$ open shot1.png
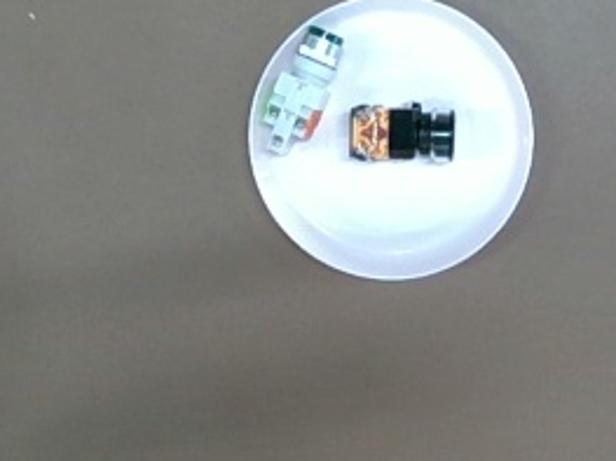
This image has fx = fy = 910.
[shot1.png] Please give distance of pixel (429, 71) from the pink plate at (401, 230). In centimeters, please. 10.7
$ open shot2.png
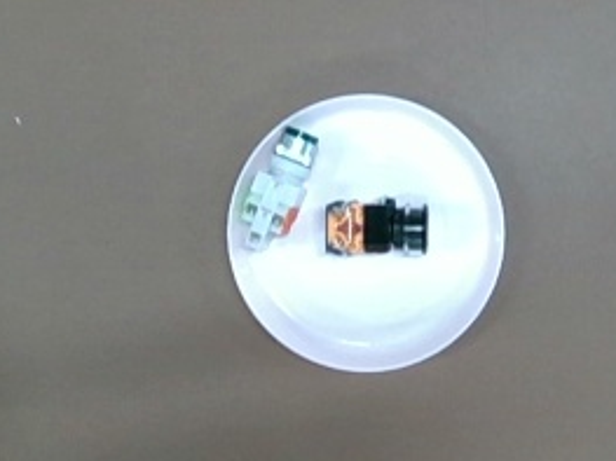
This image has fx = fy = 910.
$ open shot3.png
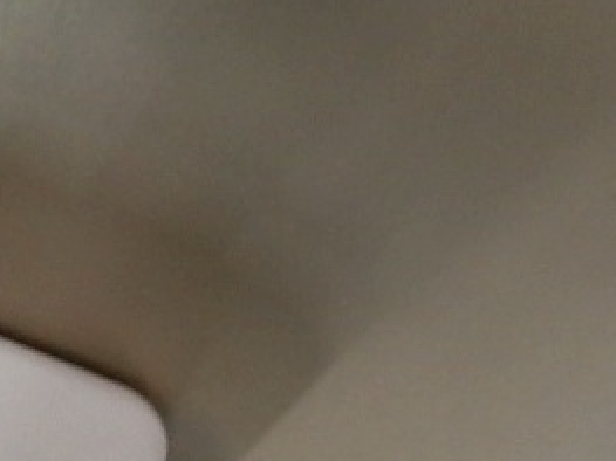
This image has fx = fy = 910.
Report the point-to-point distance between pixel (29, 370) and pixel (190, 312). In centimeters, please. 8.9
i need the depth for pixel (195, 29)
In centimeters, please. 38.1
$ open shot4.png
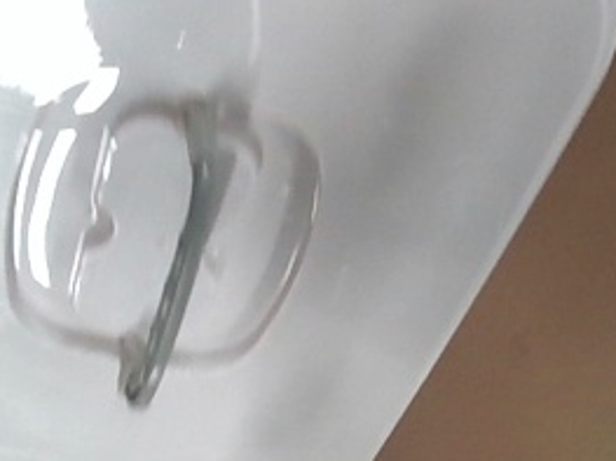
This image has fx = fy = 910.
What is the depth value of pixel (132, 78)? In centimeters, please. 28.3
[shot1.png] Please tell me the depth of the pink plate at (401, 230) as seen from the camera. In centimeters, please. 60.7
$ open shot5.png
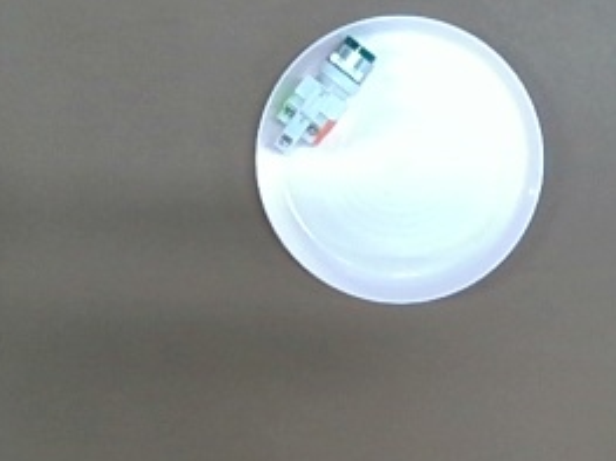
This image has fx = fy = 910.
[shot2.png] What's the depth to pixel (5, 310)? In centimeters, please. 65.6
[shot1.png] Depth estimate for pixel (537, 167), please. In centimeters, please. 58.9
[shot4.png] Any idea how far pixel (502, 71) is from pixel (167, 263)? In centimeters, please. 13.6
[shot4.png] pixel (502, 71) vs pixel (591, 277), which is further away pixel (591, 277)
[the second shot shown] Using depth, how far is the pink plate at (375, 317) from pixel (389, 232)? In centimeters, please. 5.9
